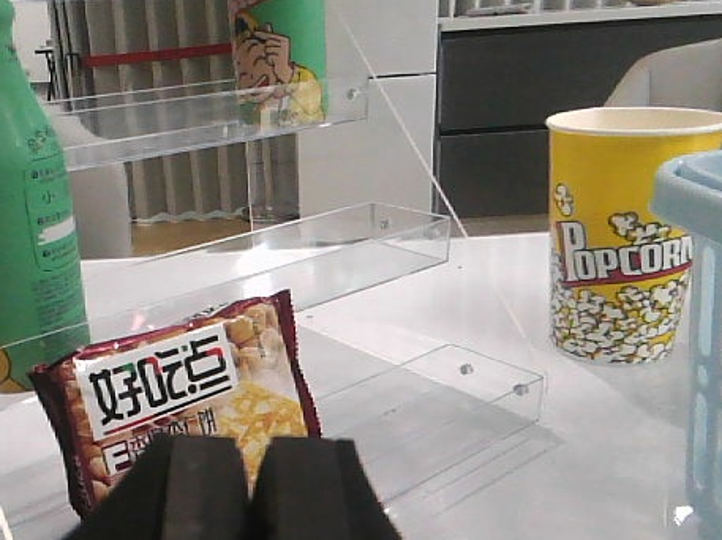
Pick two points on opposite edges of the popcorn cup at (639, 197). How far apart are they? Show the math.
Real size ≈ 19.8 cm
Edges: (639, 106), (639, 362)
Size in pixels = 362 − 106 = 256 px
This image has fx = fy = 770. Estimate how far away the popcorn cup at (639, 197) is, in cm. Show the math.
Depth = focal length × real size ÷ size in pixels = 770 × 19.8 ÷ 256 = 59.6 cm
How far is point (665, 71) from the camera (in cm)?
150.2
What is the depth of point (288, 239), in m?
0.52
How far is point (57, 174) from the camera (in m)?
0.36
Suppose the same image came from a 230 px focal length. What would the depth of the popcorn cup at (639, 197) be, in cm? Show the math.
Depth = focal length × real size ÷ size in pixels = 230 × 19.8 ÷ 256 = 17.8 cm
